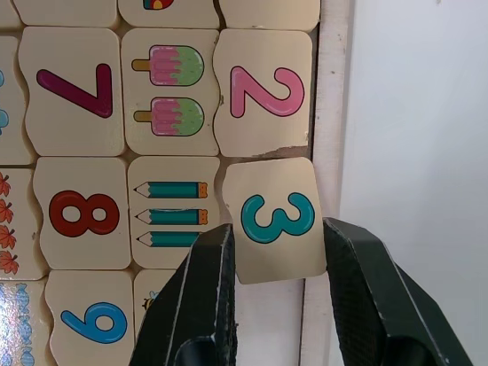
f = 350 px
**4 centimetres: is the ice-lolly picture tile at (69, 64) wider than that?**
No.

